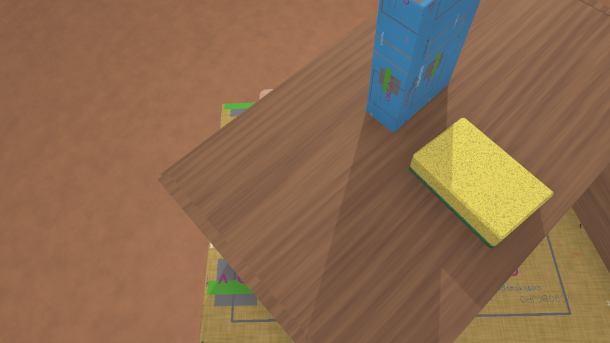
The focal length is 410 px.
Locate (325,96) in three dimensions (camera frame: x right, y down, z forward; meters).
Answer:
(0.022, -0.082, 0.450)

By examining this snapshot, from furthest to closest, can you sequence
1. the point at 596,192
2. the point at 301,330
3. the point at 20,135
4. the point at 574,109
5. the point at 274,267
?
the point at 20,135, the point at 596,192, the point at 574,109, the point at 274,267, the point at 301,330

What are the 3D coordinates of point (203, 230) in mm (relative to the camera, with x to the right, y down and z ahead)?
(-95, 55, 387)

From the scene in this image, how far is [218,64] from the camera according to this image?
1.772 metres

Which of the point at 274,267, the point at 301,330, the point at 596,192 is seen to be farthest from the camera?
the point at 596,192

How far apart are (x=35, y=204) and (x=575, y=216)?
5.470 ft

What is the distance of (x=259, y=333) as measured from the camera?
64.2 cm

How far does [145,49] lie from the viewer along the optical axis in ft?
6.038

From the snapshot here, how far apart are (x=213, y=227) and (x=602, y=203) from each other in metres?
0.592

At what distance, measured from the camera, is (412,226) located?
14.82 inches

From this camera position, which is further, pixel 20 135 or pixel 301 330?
pixel 20 135

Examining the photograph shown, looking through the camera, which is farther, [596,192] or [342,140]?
[596,192]

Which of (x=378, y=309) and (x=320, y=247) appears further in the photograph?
(x=320, y=247)

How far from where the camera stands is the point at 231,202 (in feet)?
1.309

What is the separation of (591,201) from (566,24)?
0.317m

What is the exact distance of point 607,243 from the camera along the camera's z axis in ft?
2.093

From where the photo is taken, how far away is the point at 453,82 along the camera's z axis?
1.471ft

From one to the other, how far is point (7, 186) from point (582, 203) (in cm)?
181.1

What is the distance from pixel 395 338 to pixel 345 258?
0.076 metres

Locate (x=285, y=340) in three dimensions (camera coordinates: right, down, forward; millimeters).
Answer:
(-30, 261, 635)

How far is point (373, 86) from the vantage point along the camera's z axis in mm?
394

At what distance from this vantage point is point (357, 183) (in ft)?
1.312

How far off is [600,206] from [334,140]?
0.482 metres
